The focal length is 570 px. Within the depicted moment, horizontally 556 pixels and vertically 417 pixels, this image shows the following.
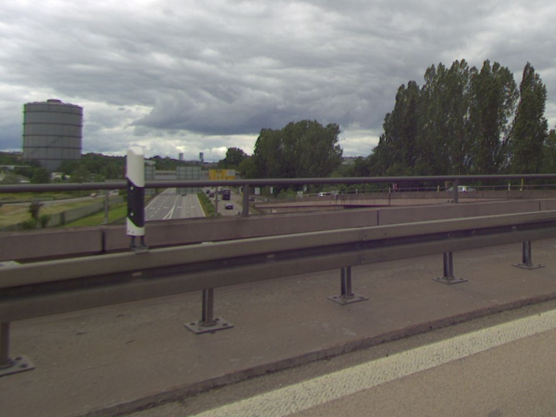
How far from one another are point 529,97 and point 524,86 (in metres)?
7.25

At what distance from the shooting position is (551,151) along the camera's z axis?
60358mm

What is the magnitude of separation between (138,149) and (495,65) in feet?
260

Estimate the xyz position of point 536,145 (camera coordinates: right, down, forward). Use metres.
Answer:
(28.59, -6.53, 58.88)

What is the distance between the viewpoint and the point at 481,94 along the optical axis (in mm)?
71774

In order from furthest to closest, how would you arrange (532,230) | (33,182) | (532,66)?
(532,66) > (532,230) > (33,182)

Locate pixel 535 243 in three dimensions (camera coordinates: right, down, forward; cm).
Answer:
(369, 49, 773)

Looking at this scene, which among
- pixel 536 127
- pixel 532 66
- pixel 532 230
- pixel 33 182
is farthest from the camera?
pixel 532 66

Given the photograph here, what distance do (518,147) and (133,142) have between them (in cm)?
6216

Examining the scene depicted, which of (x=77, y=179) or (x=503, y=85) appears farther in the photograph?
(x=503, y=85)

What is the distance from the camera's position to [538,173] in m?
7.78

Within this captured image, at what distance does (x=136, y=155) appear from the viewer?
382 cm

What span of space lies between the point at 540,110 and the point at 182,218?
6285 cm

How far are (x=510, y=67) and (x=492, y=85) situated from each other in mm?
8279

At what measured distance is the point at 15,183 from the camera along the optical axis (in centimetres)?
466

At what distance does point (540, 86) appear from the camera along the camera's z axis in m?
59.3

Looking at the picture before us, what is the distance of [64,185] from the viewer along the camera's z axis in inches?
190

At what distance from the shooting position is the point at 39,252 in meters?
74.9

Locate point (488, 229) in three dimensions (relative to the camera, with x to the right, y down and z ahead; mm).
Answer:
(2169, 212, 5621)

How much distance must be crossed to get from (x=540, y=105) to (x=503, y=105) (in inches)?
396

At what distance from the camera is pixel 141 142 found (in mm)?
3850

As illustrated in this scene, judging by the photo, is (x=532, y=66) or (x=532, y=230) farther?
(x=532, y=66)

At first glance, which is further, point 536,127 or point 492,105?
point 492,105
